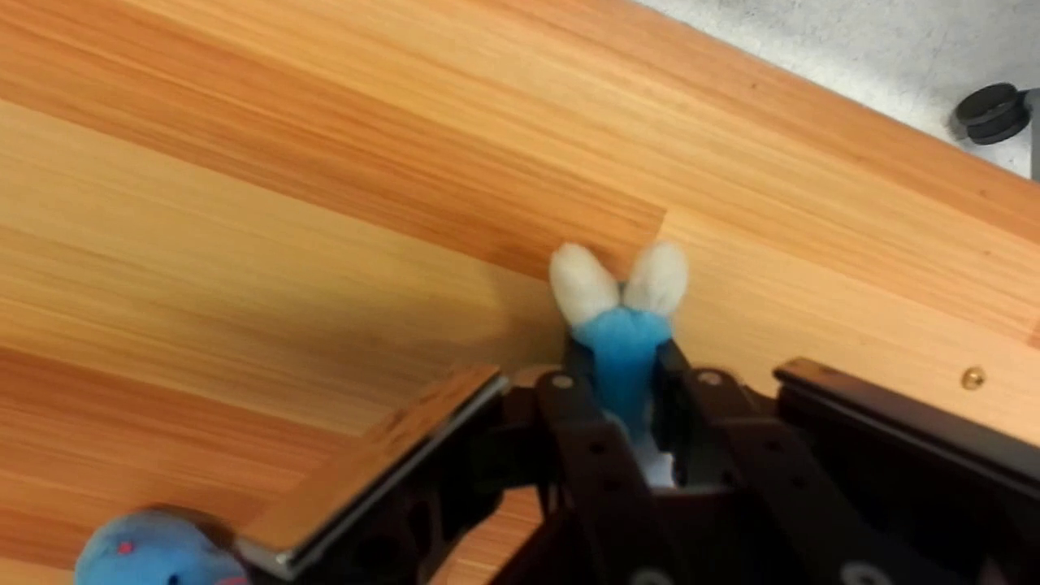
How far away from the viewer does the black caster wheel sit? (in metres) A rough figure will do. The black caster wheel has a depth from the camera of 0.78 m.
